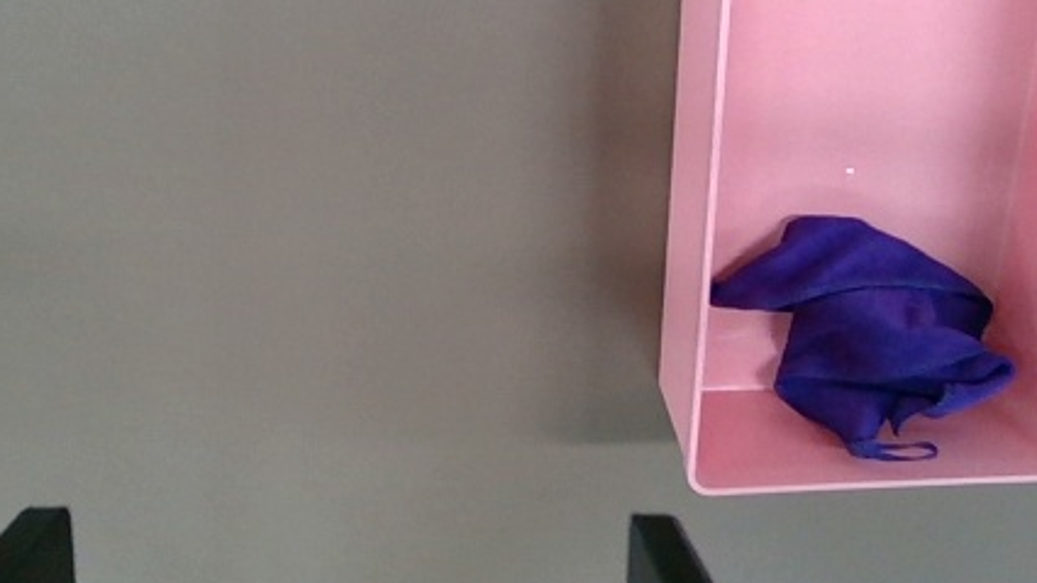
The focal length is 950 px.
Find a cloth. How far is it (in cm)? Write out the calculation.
Position in the image: (886, 347)
Endpoints: (780, 244), (949, 413)
Size in pixels = sqrt((949 - 780)^2 + (413 - 244)^2) = 239 px
Real size: about 14.1 cm
Distance from the camera = focal length * real size / size in pixels = 950 * 14.1 / 239 = 56.0 cm
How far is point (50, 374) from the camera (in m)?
0.619
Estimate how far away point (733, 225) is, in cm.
60.3
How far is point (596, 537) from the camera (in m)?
0.673
